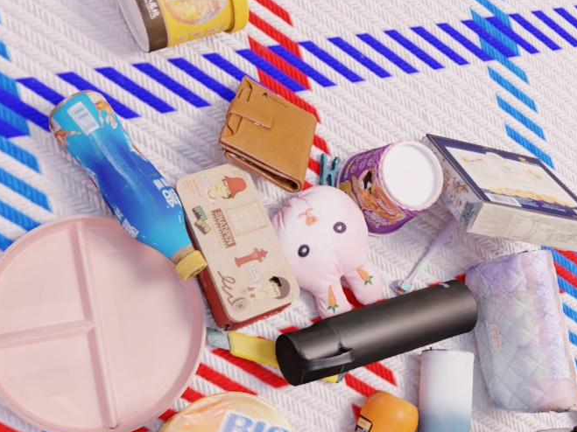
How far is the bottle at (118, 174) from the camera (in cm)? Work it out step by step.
Edges: (66, 98), (197, 274)
True span ≈ 22.7 cm
Span in pixels = √((197 - 66)² + (274 - 98)²) = 219 px
Focal length ≈ 800 px
Depth = focal length · true span / span in pixels = 800 · 22.7 / 219 = 82.9 cm
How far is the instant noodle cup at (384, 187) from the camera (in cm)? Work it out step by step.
Edges: (357, 204), (433, 152)
True span ≈ 11.0 cm
Span in pixels = √((433 - 357)² + (204 - 152)²) = 92 px
Depth = focal length · true span / span in pixels = 800 · 11.0 / 92 = 95.7 cm
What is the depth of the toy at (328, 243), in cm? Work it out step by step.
Edges: (302, 191), (350, 309)
True span ≈ 14.9 cm
Span in pixels = √((350 - 302)² + (309 - 191)²) = 127 px
Depth = focal length · true span / span in pixels = 800 · 14.9 / 127 = 93.9 cm
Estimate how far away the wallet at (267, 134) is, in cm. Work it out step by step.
Edges: (226, 112), (310, 158)
True span ≈ 10.8 cm
Span in pixels = √((310 - 226)² + (158 - 112)²) = 96 px
Depth = focal length · true span / span in pixels = 800 · 10.8 / 96 = 90.0 cm
